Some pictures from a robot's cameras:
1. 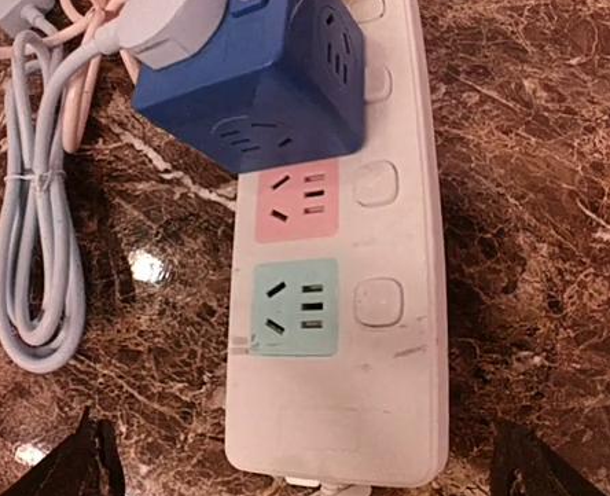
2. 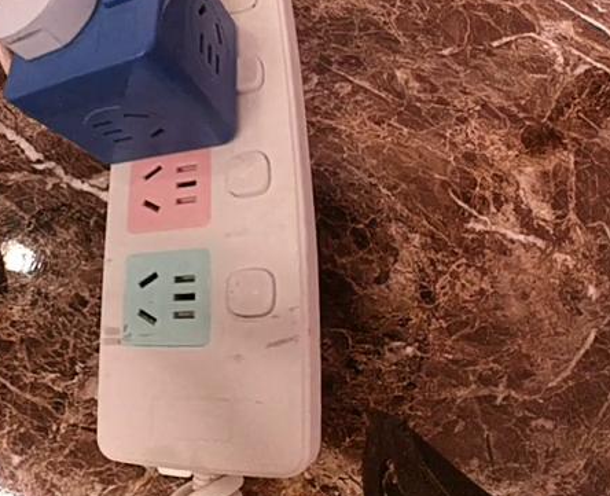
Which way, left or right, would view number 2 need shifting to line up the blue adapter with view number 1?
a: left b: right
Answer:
b
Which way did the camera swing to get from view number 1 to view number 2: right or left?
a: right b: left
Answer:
a
